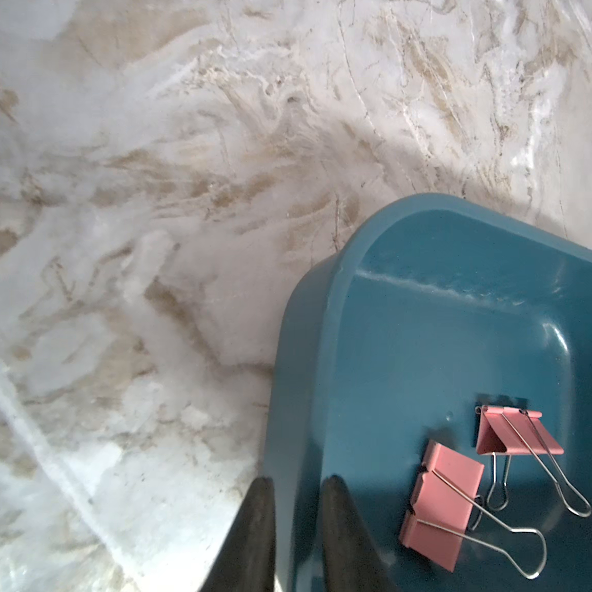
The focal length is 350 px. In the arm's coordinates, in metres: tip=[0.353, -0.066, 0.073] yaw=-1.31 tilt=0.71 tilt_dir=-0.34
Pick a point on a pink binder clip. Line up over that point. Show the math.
Pink binder clip: at (442, 504)
Spot straight below the gripper: (238, 431)
Gap right in the picture ≈ 0.103 m
Gap up in the picture ≈ -0.042 m
Picture right, in the arm's axes = (cos(yaw), sin(yaw)) = (cos(-1.31), sin(-1.31)) = (0.258, -0.966)
Picture up, in the arm's axes = (-sin(yaw), cos(yaw)) = (0.966, 0.258)
Move = gap right × picture right + gap up × picture up = 0.103 × (0.258, -0.966) + (-0.042) × (0.966, 0.258) = (-0.014, -0.110) m
Target = tip + move = (0.353, -0.066) + (-0.014, -0.110) = (0.339, -0.176) m
Distance to move = √((-0.014)² + (-0.110)²) = 0.111 m
Lined up before moving (within 0.02 m)? 0.111 ≥ 0.02, so no
